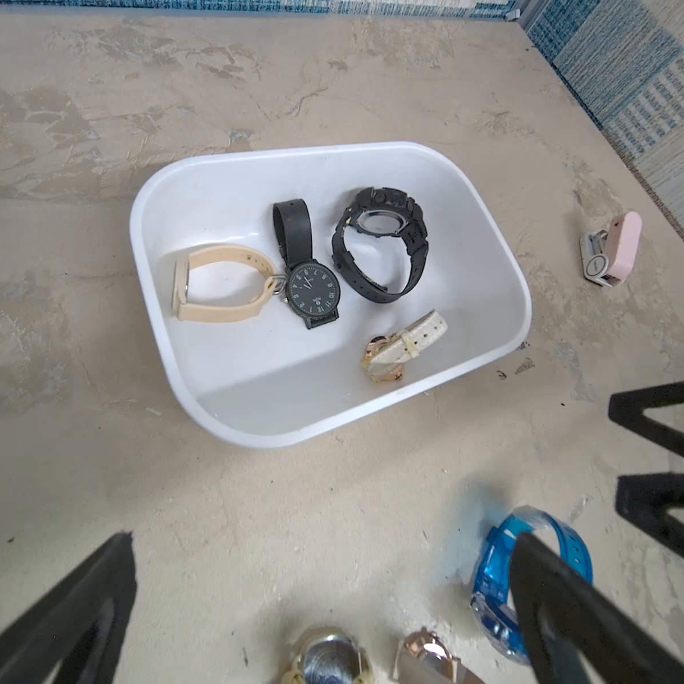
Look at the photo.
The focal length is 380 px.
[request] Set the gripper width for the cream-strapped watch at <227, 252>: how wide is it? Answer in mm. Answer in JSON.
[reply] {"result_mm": 72}
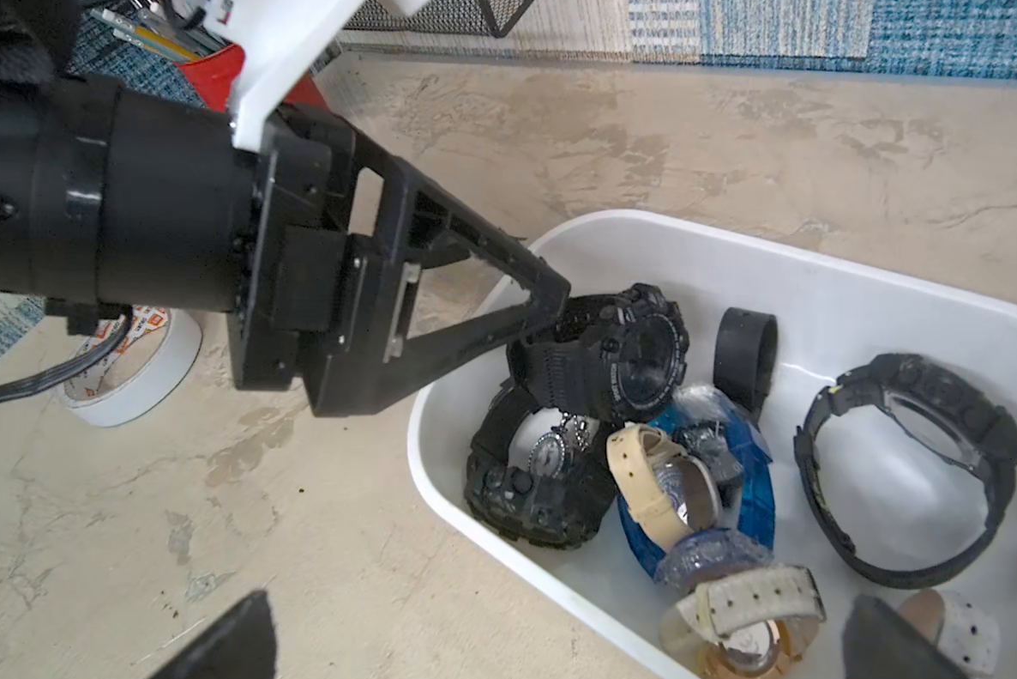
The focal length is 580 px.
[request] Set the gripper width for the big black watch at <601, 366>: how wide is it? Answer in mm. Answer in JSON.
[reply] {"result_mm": 56}
